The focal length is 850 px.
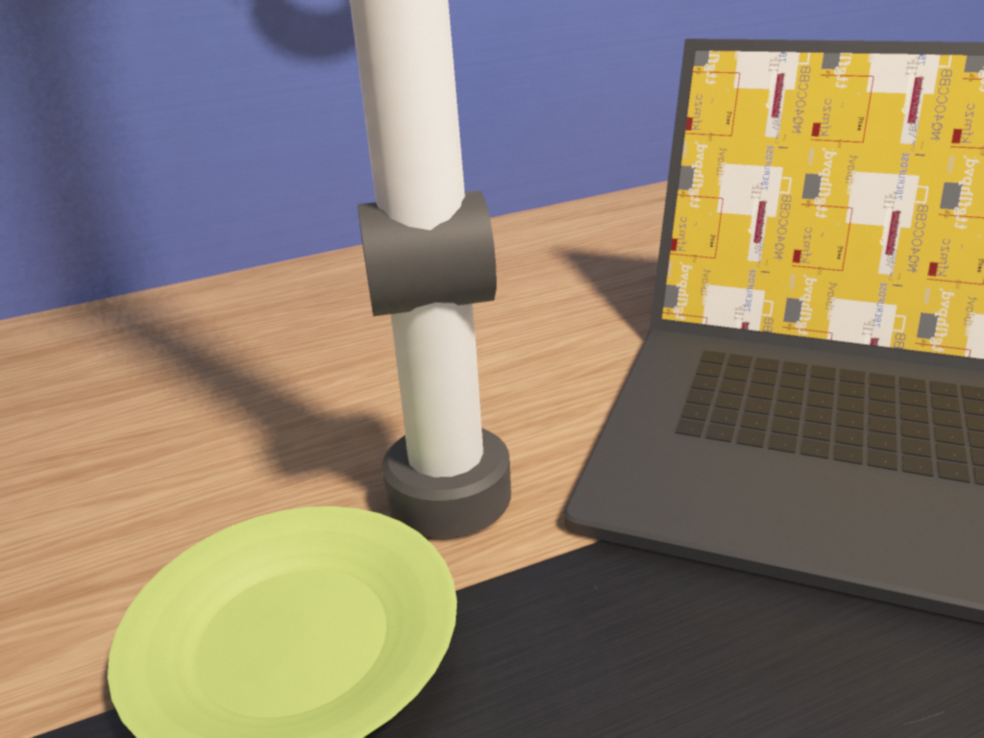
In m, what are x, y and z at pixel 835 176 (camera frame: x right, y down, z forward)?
(0.244, -0.137, 0.601)

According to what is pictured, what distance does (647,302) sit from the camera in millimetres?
732

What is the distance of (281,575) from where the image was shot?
0.459 metres

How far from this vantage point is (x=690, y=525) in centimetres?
46.5

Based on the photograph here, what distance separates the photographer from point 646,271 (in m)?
0.787

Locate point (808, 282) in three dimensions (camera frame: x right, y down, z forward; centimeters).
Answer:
(23.1, -6.3, 61.7)

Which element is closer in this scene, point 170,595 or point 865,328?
point 170,595

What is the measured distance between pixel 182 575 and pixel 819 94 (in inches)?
20.47

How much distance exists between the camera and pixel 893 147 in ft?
1.922

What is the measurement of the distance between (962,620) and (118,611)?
429 millimetres

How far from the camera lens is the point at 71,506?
52.7cm

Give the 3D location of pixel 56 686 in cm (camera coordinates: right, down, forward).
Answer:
(-21.0, 15.3, 40.8)

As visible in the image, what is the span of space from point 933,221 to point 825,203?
71 millimetres

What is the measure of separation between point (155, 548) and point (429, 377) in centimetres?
19.6

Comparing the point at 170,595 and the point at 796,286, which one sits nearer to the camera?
the point at 170,595

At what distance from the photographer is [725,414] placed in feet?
1.818

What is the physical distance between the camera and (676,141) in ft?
2.090

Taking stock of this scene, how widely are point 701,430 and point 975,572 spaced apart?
0.562 ft

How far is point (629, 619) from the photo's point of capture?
1.395ft

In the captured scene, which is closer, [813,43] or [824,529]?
[824,529]

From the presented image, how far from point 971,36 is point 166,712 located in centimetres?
121.5
